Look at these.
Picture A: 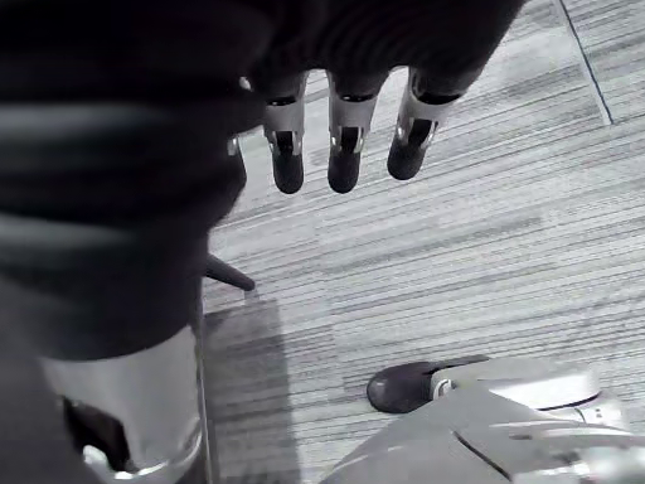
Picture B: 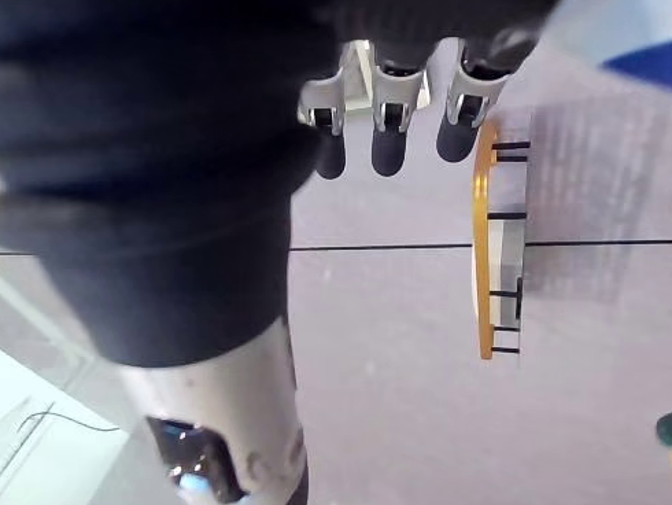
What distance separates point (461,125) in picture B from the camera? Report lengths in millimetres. Looking through the camera, point (461,125) in picture B is about 192 millimeters away.
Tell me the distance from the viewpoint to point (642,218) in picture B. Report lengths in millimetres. The depth of point (642,218) in picture B is 452 millimeters.
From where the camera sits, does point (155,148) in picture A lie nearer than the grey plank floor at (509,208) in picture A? yep
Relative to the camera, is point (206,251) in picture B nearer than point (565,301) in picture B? yep
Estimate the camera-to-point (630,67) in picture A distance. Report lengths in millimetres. From the lens, point (630,67) in picture A is about 657 millimeters away.
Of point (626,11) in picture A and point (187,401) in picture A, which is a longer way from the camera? Between point (626,11) in picture A and point (187,401) in picture A, the greater distance from the camera belongs to point (626,11) in picture A.
